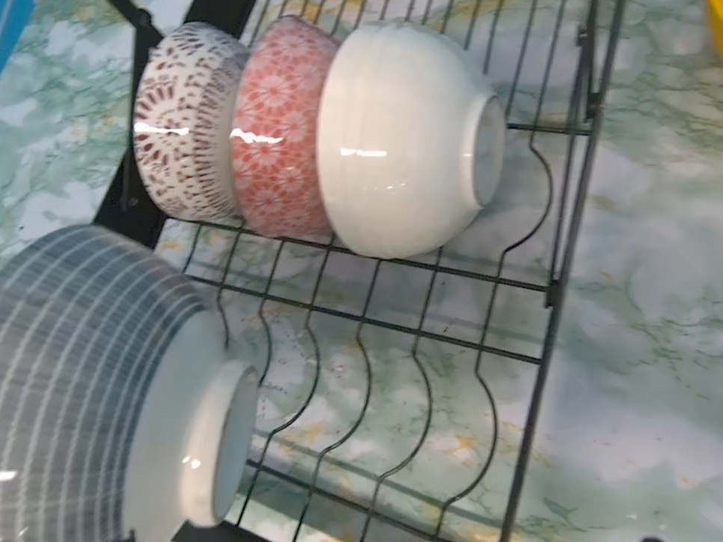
Is the cream bowl seen at (400, 139) too wide for the jaws at an opening of 20 cm? Write 1 for yes and 0 for no.
=> 0
Compared with the cream bowl seen at (400, 139), is the black-and-white bowl seen at (187, 124) on the right or the left in the picture?
=> left
Could you work out how the pink bowl seen at (283, 130) must move to reach the cream bowl seen at (400, 139), in terms of the camera's left/right, up/down and forward/back? (Unit: cm) Positive means right and down and forward.
=> 5.6, 1.0, -2.2
